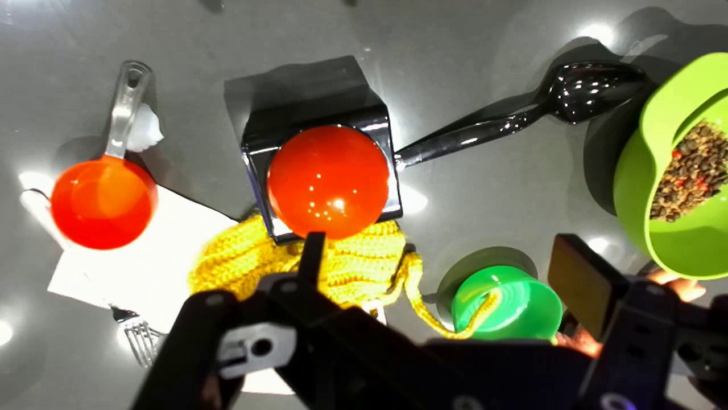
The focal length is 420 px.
Locate a black spoon and estimate the distance from the camera (centimeters).
Answer: [489, 131], 38 cm
Can you tell how far the point at [190, 48] is from the camera in centimeters?
Answer: Approximately 33 cm.
